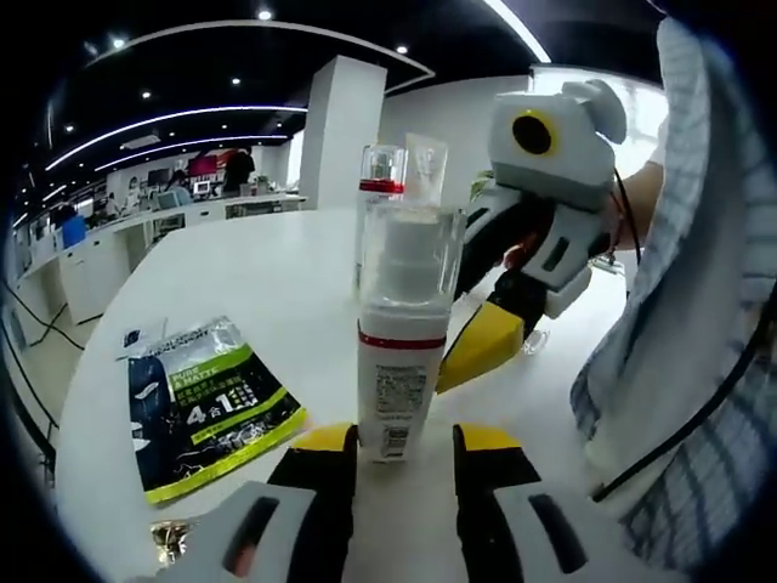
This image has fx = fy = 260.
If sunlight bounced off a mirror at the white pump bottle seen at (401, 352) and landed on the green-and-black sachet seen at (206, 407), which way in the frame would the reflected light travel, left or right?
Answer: left
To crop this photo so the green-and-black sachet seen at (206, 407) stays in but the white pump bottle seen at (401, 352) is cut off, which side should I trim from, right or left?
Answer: right
